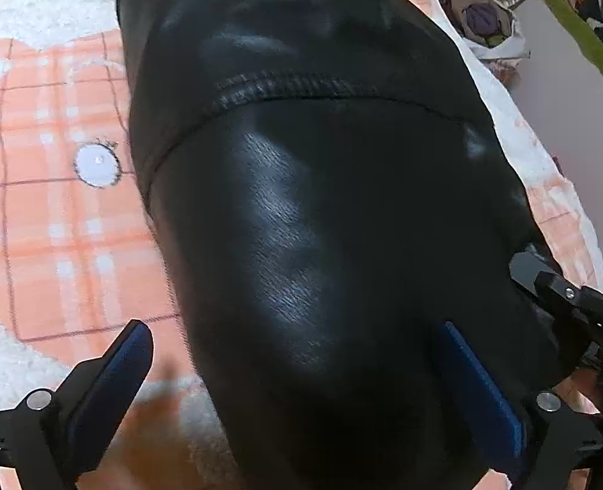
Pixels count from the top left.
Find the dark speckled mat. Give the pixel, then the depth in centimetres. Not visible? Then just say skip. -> skip
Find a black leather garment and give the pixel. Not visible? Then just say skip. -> column 322, row 181
